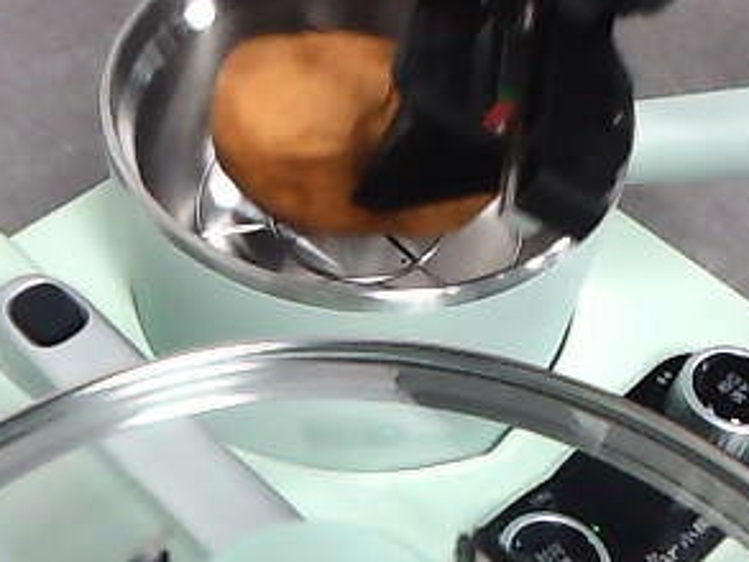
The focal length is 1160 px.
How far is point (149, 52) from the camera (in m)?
0.364
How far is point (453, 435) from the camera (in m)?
0.357
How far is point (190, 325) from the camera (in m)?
0.339
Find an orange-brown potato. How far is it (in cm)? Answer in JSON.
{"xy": [305, 106], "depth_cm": 34.0}
